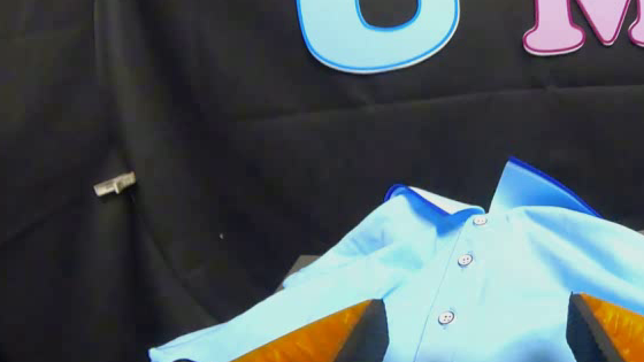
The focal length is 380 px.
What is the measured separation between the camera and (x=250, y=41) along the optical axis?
0.645 metres

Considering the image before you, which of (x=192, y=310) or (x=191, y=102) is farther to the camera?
(x=192, y=310)

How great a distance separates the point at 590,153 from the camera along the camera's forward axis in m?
0.579

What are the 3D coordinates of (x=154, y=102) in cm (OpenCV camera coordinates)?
(-37.4, -16.8, 73.6)

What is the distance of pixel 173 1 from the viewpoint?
2.133 ft

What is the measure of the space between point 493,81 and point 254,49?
43.7 cm

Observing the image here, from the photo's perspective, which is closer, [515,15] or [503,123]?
[515,15]

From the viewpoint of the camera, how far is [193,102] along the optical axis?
73.1 centimetres

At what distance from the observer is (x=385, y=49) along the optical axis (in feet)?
1.939

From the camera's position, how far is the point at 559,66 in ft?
1.733

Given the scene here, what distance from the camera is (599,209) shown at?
2.045ft

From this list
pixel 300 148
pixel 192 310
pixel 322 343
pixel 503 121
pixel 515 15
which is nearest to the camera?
pixel 322 343

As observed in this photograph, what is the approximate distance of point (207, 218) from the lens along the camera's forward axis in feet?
2.718

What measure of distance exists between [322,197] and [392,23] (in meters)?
0.391

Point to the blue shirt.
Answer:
(477,361)

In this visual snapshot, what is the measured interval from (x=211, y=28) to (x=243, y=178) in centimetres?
34.1

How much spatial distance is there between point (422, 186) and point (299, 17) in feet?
1.373

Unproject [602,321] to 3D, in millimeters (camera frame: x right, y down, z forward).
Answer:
(88, 60, 94)
